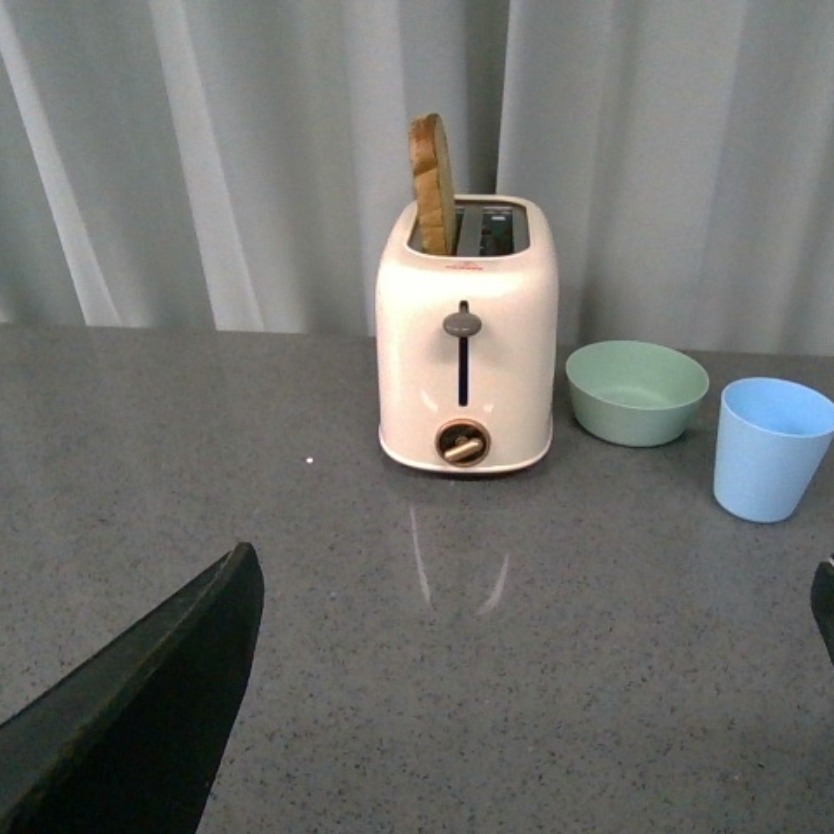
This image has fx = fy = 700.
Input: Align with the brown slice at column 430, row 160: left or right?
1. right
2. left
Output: 2
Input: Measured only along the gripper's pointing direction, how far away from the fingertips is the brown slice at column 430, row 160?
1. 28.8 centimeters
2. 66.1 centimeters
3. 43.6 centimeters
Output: 3
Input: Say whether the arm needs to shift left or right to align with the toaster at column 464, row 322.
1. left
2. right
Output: 1
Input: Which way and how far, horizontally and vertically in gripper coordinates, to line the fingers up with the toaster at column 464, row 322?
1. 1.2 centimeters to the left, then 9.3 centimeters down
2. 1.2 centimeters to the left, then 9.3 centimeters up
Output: 1
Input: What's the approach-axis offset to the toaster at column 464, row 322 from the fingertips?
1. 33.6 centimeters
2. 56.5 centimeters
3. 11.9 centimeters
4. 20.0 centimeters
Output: 1
